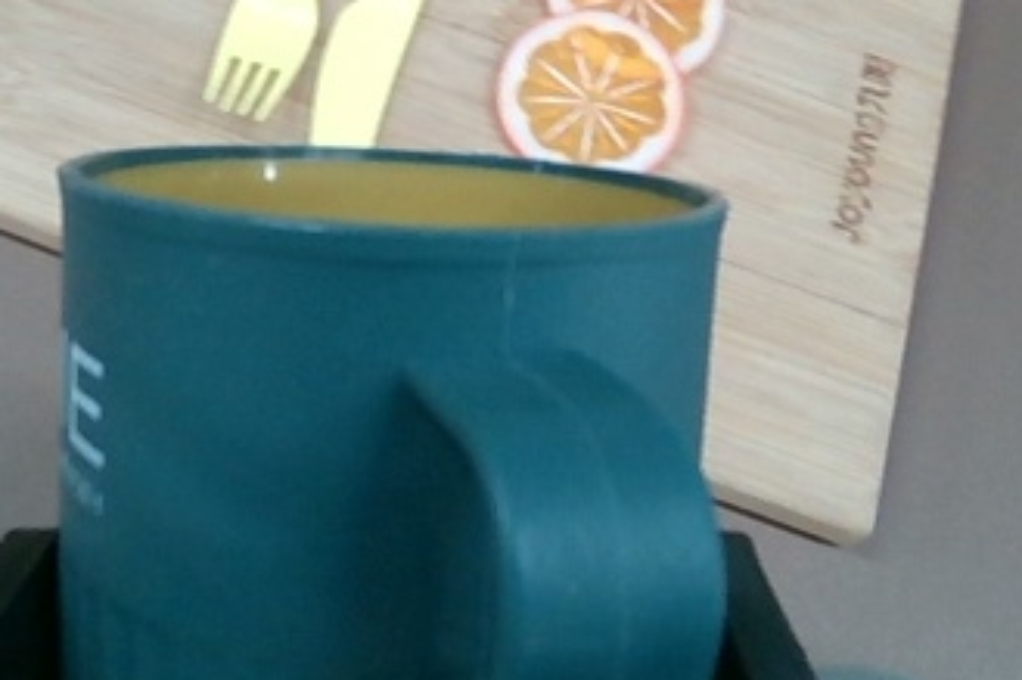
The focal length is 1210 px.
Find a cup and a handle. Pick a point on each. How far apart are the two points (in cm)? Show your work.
Cup: pixel (396, 569), depth ≈ 10.4 cm
Handle: pixel (604, 585), depth ≈ 9.2 cm
Gap in the image plane ≈ 1.7 cm
Depth gap = 10.4 - 9.2 = 1.2 cm
Total distance = √(gap in the image plane² + depth gap²) = √(1.7² + 1.2²) = 2.1 cm
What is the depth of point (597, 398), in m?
0.103
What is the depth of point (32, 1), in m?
0.362
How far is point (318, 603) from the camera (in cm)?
10.6
